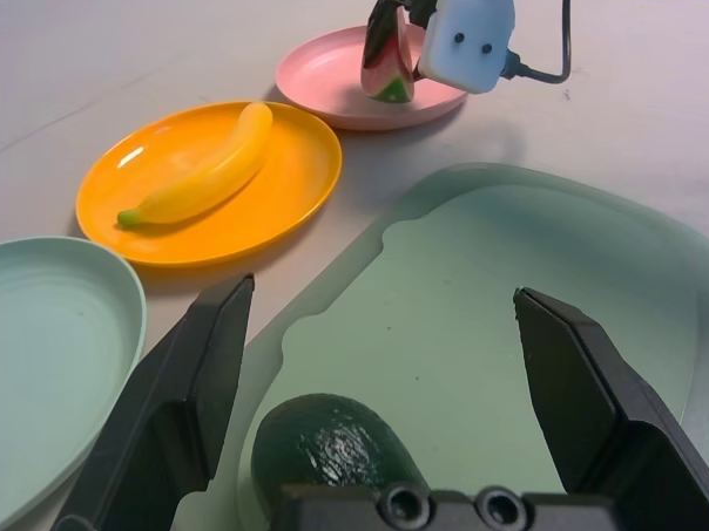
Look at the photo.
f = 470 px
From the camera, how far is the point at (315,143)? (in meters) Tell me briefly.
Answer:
The point at (315,143) appears at a camera distance of 0.389m.
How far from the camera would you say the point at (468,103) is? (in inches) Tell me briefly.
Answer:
Seen from the camera, the point at (468,103) lies at a depth of 16.9in.
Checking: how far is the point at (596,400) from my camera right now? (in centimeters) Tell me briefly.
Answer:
In camera coordinates, the point at (596,400) has a depth of 8.5cm.
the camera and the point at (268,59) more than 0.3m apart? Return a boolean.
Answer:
True
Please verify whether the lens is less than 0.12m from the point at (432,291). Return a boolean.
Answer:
False
